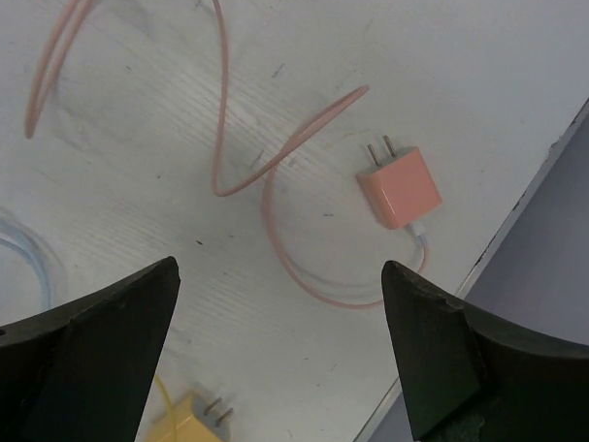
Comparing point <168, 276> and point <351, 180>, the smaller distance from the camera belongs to point <168, 276>.
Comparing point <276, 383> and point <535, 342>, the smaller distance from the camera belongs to point <535, 342>.
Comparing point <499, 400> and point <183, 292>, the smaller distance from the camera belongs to point <499, 400>.
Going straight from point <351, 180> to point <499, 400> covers 217mm.
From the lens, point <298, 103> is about 257mm away.
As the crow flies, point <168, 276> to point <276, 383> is 191mm.
